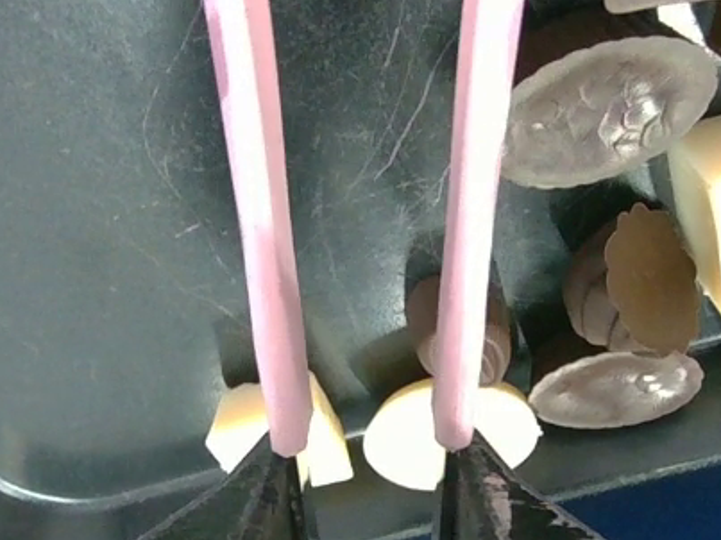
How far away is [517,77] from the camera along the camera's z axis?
4.55 inches

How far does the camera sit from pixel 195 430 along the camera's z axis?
0.193 metres

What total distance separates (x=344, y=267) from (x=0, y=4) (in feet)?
0.247

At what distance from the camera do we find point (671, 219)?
150 millimetres

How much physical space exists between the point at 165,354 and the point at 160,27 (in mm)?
76

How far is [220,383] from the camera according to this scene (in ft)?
0.595

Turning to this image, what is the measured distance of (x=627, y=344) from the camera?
0.471 feet

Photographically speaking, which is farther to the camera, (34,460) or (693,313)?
(34,460)

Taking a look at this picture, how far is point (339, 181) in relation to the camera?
0.146m

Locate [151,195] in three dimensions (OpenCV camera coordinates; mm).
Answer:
(-39, -13, 146)

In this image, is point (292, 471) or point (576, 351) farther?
point (576, 351)

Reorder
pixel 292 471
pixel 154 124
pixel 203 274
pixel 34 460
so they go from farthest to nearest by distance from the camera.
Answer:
pixel 34 460 → pixel 203 274 → pixel 154 124 → pixel 292 471

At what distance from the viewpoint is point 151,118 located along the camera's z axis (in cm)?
13.5

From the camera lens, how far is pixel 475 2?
9.0cm

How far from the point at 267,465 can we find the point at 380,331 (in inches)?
2.64

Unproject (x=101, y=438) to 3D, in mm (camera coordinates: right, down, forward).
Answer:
(-65, 43, 193)

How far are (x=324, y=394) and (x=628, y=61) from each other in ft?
0.333

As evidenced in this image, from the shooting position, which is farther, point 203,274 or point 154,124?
point 203,274

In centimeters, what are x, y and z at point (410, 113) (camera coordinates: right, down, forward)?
(0.9, -2.7, 13.7)

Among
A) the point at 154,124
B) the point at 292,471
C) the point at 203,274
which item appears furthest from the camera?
the point at 203,274

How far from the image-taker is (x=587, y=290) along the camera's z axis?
0.470ft

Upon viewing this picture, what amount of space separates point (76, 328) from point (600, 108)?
115mm

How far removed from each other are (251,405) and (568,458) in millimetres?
75
